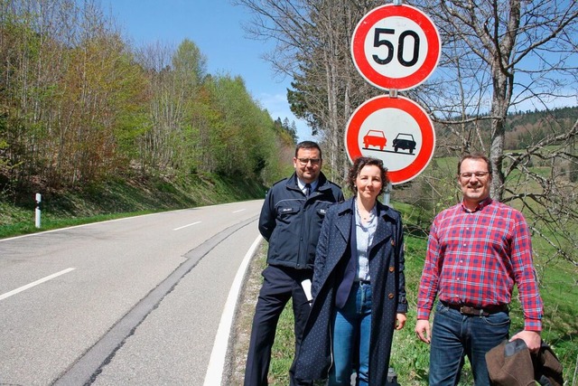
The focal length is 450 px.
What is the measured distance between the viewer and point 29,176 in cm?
1673

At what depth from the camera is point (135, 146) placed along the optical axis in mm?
25672

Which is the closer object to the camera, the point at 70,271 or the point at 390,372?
the point at 390,372

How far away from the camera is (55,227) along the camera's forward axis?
42.2 feet

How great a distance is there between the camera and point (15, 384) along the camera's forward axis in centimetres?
350

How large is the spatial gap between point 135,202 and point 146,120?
17.5ft

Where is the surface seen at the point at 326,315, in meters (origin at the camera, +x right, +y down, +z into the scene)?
(0.23, 0.76, 2.78)

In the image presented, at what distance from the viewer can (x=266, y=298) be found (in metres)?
3.34

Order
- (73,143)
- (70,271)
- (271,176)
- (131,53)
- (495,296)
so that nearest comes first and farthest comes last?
(495,296) < (70,271) < (73,143) < (131,53) < (271,176)

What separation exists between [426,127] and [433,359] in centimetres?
155

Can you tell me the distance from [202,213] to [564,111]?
57.8ft

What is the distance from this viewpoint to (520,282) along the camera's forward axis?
8.27 ft

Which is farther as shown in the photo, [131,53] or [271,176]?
[271,176]

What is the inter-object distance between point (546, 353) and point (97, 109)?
2067cm

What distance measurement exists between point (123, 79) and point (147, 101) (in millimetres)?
9351

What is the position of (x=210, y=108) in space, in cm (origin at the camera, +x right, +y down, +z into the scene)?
(-721, -784, 4134)

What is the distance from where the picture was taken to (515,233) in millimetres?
2545

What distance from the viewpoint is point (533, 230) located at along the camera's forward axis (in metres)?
4.97

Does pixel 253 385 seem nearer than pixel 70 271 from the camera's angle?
Yes

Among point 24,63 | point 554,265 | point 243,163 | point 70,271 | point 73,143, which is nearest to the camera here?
point 554,265

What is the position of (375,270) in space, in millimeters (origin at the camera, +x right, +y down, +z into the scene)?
(532, 479, 2760)

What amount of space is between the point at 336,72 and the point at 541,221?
6.94 m

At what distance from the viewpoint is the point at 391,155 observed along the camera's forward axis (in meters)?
3.21
